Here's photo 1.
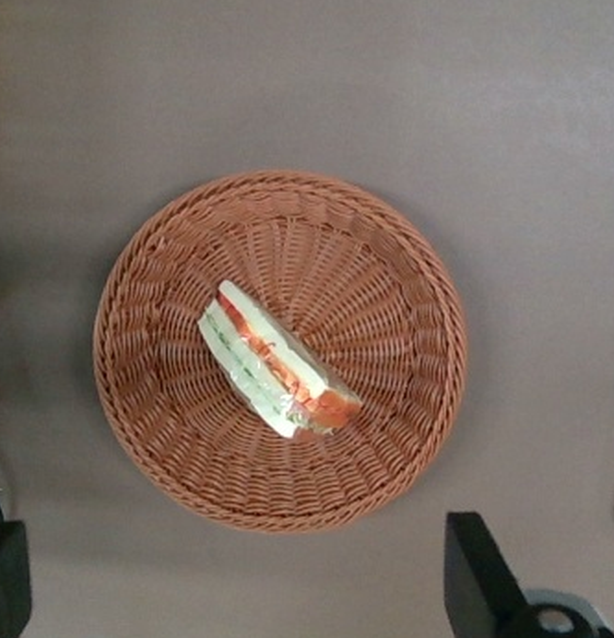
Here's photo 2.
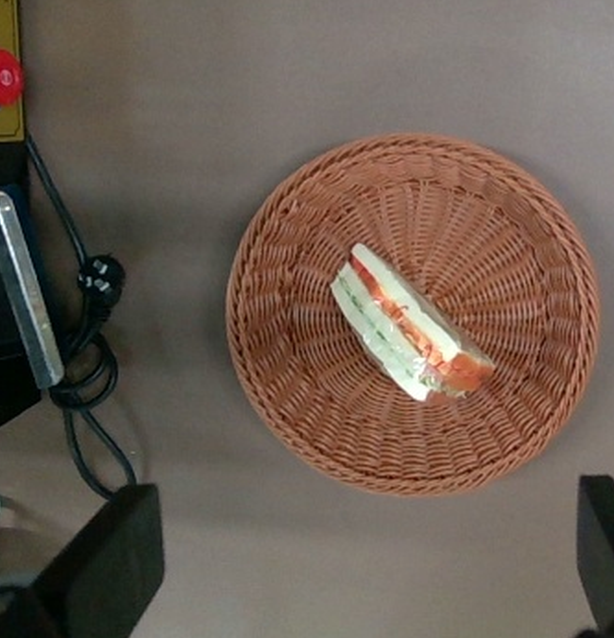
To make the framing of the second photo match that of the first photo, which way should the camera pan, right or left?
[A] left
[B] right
B

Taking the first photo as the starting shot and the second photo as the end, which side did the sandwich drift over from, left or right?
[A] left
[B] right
A

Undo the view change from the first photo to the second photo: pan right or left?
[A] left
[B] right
B

